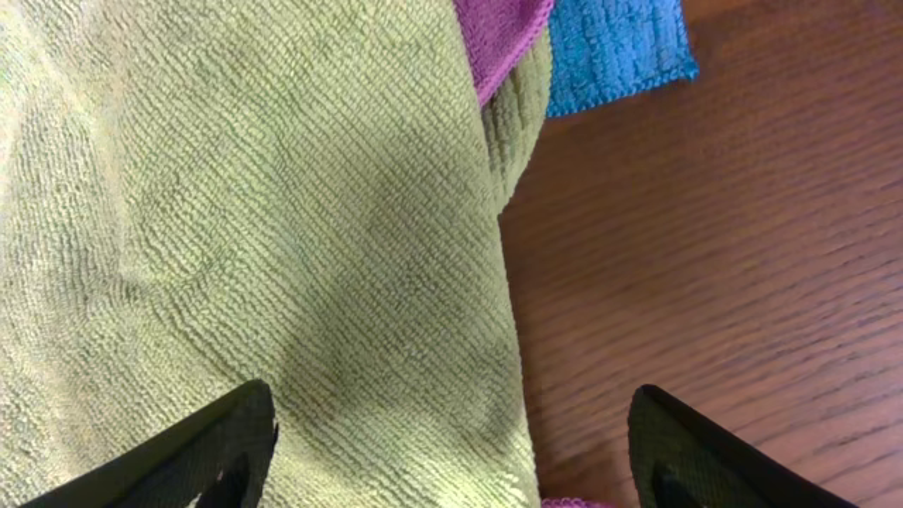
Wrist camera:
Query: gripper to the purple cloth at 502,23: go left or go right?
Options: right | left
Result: right
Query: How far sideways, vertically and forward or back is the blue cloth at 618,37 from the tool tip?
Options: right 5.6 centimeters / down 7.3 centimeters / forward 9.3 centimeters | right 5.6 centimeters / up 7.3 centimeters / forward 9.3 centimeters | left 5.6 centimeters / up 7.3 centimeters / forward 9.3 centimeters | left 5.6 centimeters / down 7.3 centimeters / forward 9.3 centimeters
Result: right 5.6 centimeters / up 7.3 centimeters / forward 9.3 centimeters
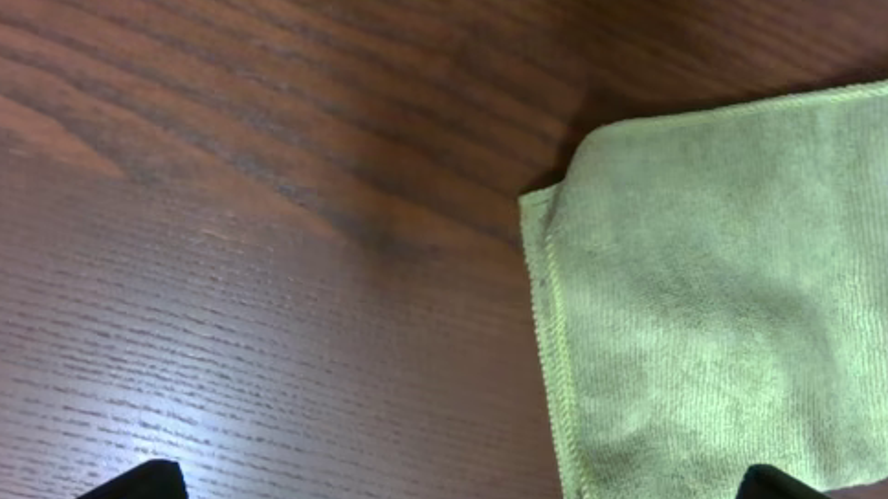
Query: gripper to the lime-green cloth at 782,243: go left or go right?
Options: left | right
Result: right
